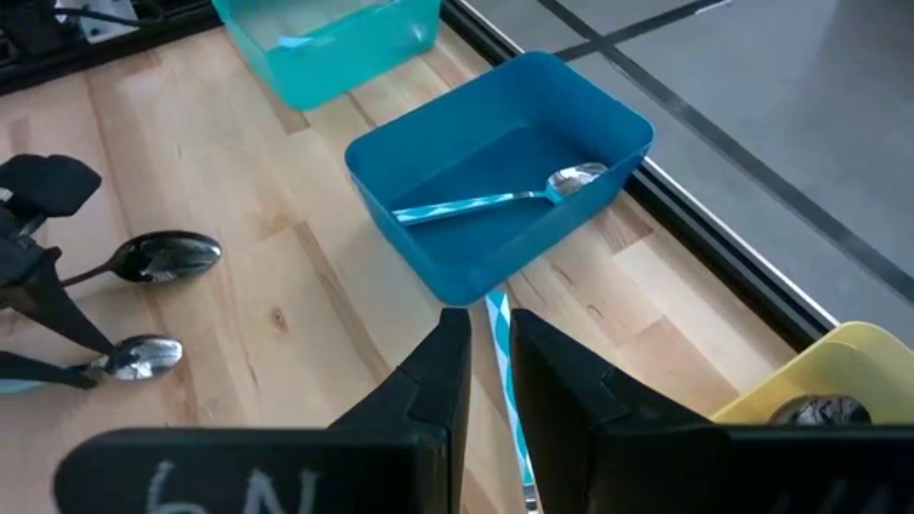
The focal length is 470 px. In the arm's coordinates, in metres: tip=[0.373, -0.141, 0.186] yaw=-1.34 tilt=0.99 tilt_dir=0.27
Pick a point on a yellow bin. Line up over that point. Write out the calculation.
Yellow bin: at (837, 374)
Where the gripper would land: (489, 481)
Error right in the picture ≈ 0.187 m
Error up in the picture ≈ 0.044 m
Picture right, in the arm's axes = (cos(yaw), sin(yaw)) = (cos(-1.34), sin(-1.34)) = (0.229, -0.973)
Picture up, in the arm's axes = (-sin(yaw), cos(yaw)) = (0.973, 0.229)
Move = error right × picture right + error up × picture up = 0.187 × (0.229, -0.973) + 0.044 × (0.973, 0.229) = (0.086, -0.172) m
Goal = tip + move = (0.373, -0.141) + (0.086, -0.172) = (0.459, -0.313) m
Distance to move = √(0.086² + (-0.172)²) = 0.192 m
Lined up already (within 0.02 m)? 0.192 ≥ 0.02, so no
